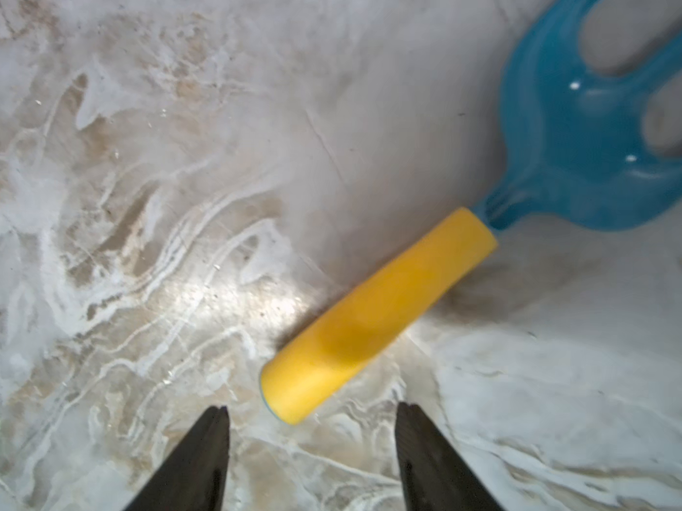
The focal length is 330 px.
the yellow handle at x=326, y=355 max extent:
10 centimetres.
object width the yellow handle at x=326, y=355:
2 centimetres.
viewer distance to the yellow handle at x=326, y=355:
12 centimetres.
